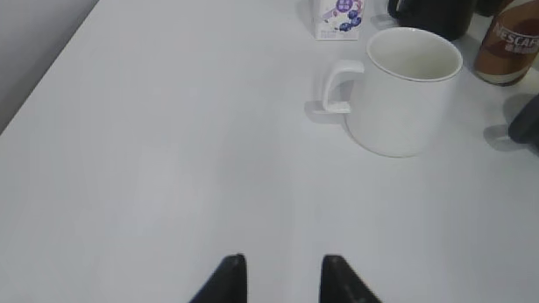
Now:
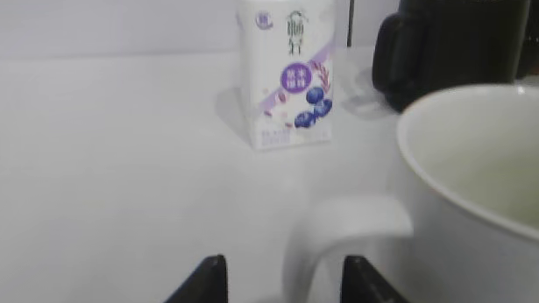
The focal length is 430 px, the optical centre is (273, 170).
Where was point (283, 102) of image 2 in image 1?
[335, 16]
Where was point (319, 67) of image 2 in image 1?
[357, 0]
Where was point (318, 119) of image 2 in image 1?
[352, 27]
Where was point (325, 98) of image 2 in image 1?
[358, 16]
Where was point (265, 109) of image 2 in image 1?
[325, 18]
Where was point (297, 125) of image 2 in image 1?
[340, 29]
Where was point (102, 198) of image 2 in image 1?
[241, 52]
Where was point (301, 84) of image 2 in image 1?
[346, 8]
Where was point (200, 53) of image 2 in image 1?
out of view
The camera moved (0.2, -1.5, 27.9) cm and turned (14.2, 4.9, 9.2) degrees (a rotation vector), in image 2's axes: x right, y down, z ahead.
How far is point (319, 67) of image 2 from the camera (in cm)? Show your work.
In image 1: (357, 0)
Lens distortion: small
Without the rotation = (357, 0) rotated by (-14.2, -4.9, -9.2) degrees = (297, 108)
Parallax in y = 108 - 67 = 41 px
Pixels from centre = 108 - 170 = -62 px
Depth = (focal length * move down - pixels from centre * move ahead) / parallax = (430 * (-1.5) - (-62) * 27.9) / 41 = (-645 - (-1729.8)) / 41 = 1084.8 / 41 = 26.5 cm
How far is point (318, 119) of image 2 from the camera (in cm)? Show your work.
In image 1: (352, 27)
Lens distortion: small
Without the rotation = (352, 27) rotated by (-14.2, -4.9, -9.2) degrees = (297, 132)
Parallax in x = 297 - 318 = -21 px
Pixels from centre = 297 - 273 = 24 px
Depth = (focal length * move right - pixels from centre * move ahead) / parallax = (430 * 0.2 - 24 * 27.9) / (-21) = (86 - 669.6) / (-21) = -583.6 / (-21) = 27.8 cm
